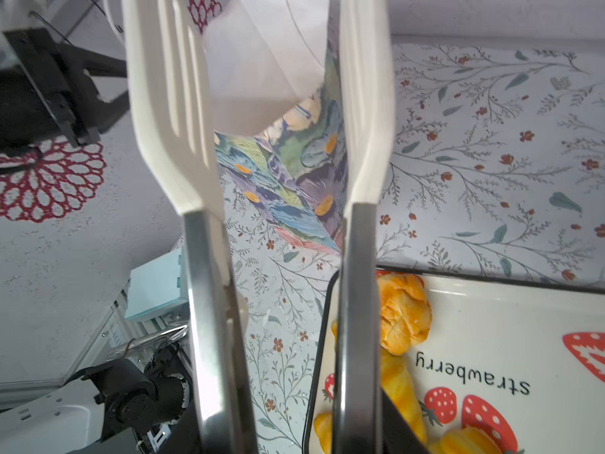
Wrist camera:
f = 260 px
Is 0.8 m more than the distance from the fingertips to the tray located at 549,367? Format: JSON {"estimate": true}
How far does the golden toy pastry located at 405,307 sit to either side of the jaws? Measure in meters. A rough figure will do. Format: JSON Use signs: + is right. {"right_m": 0.13}
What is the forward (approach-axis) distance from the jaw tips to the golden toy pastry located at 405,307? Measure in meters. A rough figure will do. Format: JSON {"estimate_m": 0.17}
